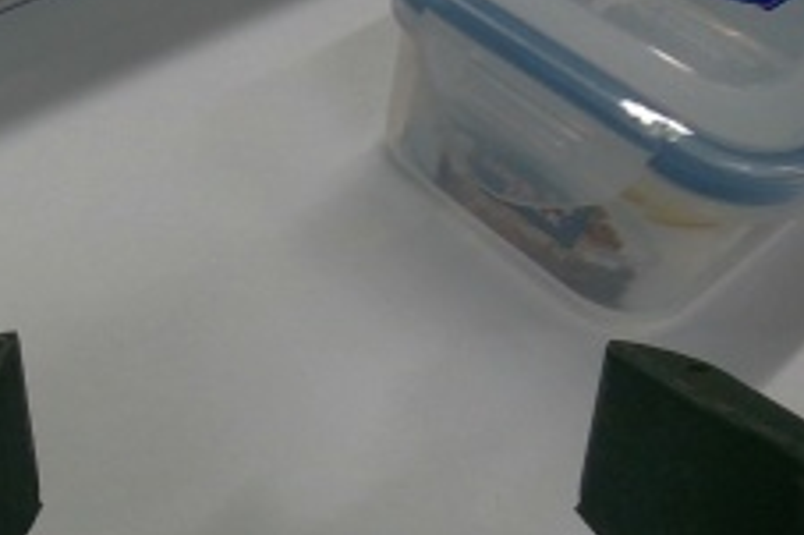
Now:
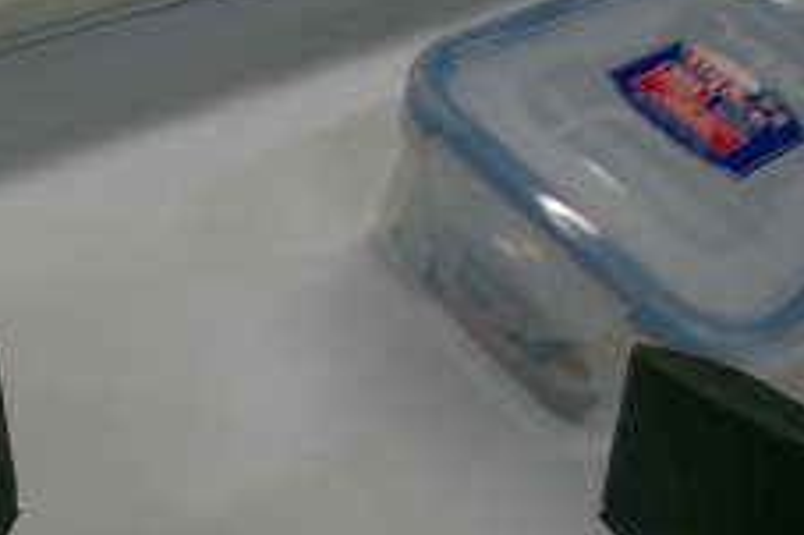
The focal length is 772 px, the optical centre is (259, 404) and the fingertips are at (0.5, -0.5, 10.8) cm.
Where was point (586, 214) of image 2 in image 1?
[597, 66]
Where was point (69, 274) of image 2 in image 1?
[76, 222]
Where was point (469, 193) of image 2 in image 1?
[468, 64]
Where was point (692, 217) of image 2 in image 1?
[717, 54]
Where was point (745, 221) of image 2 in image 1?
[779, 50]
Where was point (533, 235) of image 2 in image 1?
[541, 98]
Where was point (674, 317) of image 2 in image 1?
[703, 154]
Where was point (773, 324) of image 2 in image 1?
out of view
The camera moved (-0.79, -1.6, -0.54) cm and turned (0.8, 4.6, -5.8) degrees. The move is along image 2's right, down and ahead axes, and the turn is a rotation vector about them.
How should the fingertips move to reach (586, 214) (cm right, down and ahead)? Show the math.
Match in image 1: (597, 66)
Lens distortion: small
Without the rotation = (597, 66) rotated by (-0.8, -4.6, 5.8) degrees = (554, 121)
Disparity in y = 121 - 214 = -93 px
Pixels from centre = 121 - 404 = -283 px
Depth = (focal length · move down - pixels from centre · move ahead) / disparity = (772 · (-1.6) - (-283) · (-0.54)) / (-93) = (-1235.2 - 152.82) / (-93) = -1388.02 / (-93) = 14.9 cm
Right of the camera = (x - centre x) · depth / focal length = (586 - 259) · 14.9 / 772 = 6.3 cm
Down from the camera = (y - centre y) · depth / focal length = (214 - 404) · 14.9 / 772 = -3.7 cm
Offset = (right, down, depth) - fingertips = (6.3, -3.7, 14.9) - (0.5, -0.5, 10.8) = (5.8, -3.2, 4.1) cm
Is that point where the fingertips would close? no
